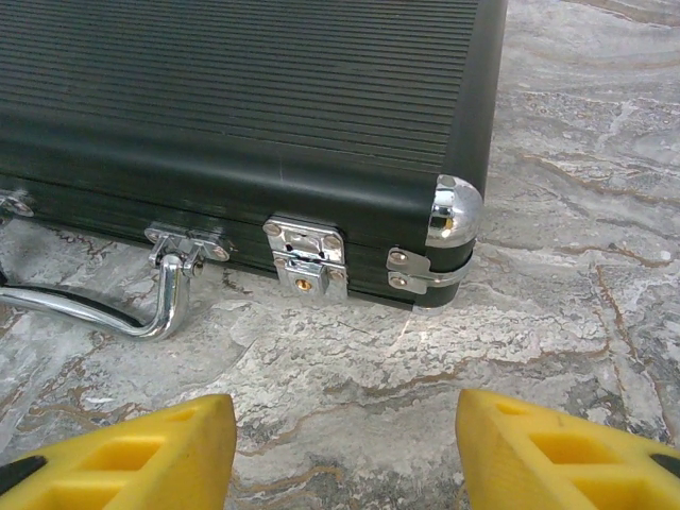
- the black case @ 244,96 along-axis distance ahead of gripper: 0.095 meters
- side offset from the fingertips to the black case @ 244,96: left 0.037 meters
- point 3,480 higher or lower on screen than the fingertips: lower
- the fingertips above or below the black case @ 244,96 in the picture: below
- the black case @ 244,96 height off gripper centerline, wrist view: up 0.060 meters
